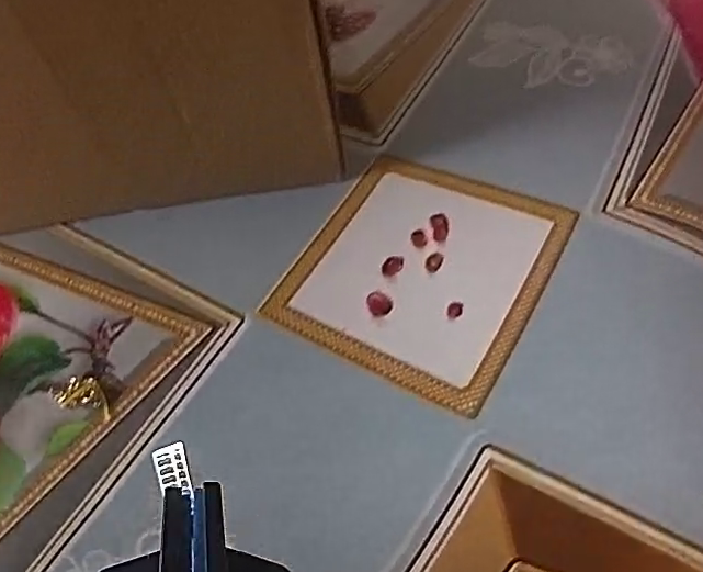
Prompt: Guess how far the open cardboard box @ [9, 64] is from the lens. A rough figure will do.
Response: Looks like 15 centimeters.

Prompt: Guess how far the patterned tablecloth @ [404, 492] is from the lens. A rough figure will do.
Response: Looks like 15 centimeters.

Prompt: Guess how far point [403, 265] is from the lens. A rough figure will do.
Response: Looks like 19 centimeters.

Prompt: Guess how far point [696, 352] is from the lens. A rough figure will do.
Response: Looks like 15 centimeters.

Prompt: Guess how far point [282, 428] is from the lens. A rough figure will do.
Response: Looks like 16 centimeters.

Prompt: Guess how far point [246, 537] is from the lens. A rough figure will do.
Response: Looks like 15 centimeters.

